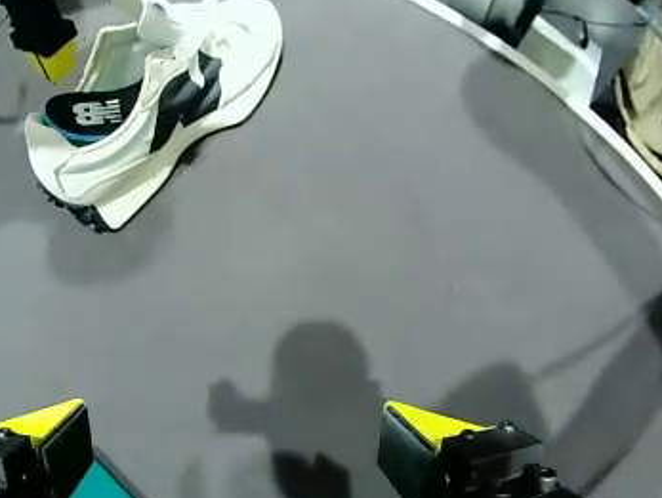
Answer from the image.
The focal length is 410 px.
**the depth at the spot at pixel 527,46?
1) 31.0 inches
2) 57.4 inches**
1) 31.0 inches

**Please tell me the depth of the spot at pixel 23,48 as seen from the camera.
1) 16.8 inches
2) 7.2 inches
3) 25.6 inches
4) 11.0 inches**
2) 7.2 inches

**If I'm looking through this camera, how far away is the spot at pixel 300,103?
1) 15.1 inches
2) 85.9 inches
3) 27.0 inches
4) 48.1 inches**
1) 15.1 inches

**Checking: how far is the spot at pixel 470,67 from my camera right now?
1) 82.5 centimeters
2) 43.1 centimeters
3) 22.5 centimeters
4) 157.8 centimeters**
2) 43.1 centimeters

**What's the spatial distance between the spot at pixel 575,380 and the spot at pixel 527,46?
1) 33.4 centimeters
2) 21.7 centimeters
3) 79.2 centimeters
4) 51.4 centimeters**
3) 79.2 centimeters

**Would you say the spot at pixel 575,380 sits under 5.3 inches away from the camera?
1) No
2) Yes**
1) No

